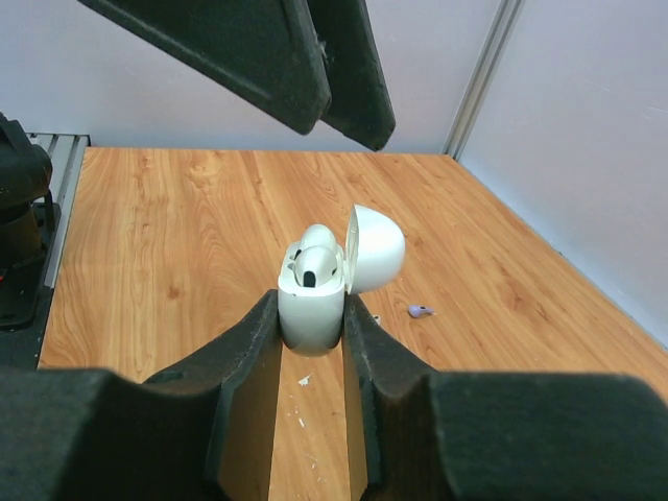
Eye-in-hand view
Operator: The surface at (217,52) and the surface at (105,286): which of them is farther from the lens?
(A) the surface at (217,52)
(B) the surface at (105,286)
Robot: (B)
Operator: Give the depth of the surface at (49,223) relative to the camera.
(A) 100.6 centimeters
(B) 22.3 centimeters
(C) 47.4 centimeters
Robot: (C)
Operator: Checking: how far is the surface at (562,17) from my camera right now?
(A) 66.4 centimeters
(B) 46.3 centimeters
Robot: (A)
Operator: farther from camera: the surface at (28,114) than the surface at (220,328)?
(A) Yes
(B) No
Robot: (A)
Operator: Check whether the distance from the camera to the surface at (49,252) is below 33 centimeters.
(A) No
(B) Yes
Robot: (A)
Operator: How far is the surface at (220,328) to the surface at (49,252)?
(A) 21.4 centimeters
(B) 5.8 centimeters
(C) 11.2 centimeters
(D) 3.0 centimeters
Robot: (A)
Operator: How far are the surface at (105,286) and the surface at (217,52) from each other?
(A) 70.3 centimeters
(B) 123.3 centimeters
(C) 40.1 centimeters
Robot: (C)
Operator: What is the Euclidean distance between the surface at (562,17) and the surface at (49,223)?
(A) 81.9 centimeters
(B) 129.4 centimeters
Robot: (A)
